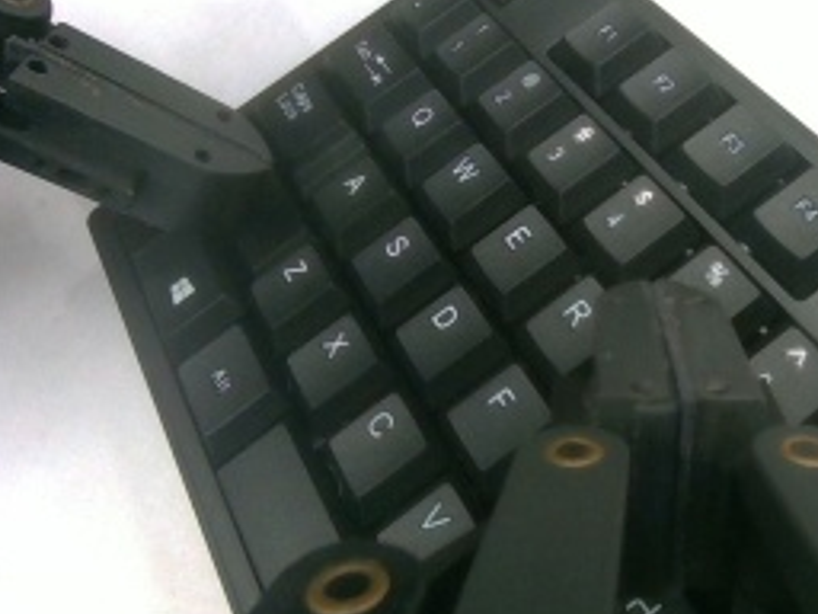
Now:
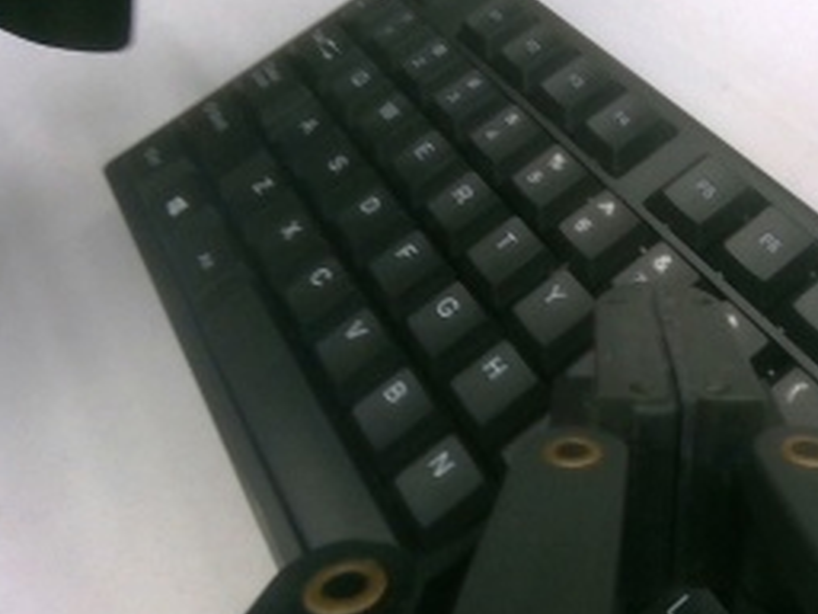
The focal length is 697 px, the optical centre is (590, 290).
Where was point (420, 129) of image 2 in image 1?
[509, 200]
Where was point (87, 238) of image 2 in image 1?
[72, 303]
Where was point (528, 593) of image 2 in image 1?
on the gripper
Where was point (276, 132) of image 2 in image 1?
[310, 189]
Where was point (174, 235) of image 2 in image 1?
[178, 333]
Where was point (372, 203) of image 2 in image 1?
[447, 313]
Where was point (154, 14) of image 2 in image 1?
out of view
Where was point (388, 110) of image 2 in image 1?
[463, 168]
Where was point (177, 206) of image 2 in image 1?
[181, 290]
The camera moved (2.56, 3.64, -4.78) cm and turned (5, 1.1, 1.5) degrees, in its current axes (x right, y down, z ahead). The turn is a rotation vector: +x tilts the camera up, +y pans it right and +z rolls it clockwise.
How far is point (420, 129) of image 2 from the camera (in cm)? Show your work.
Match in image 1: (509, 200)
Lens distortion: small
With the camera's turn undone = (509, 200) rotated by (-5, -1.1, -1.5) degrees = (495, 263)
Parallax in y = 263 − 129 = 134 px
Pixels from centre = 263 − 290 = -27 px
Depth = (focal length × move down − pixels from centre × move ahead) ÷ parallax = (697 × 3.64 − (-27) × (-4.78)) ÷ 134 = (2537.08 − 129.06) ÷ 134 = 2408.02 ÷ 134 = 18.0 cm
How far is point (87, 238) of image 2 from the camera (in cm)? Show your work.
Match in image 1: (72, 303)
Lens distortion: small
With the camera's turn undone = (72, 303) rotated by (-5, -1.1, -1.5) degrees = (49, 379)
Parallax in y = 379 − 238 = 141 px
Pixels from centre = 379 − 290 = 89 px
Depth = (focal length × move down − pixels from centre × move ahead) ÷ parallax = (697 × 3.64 − 89 × (-4.78)) ÷ 141 = (2537.08 − (-425.42)) ÷ 141 = 2962.5 ÷ 141 = 21.0 cm
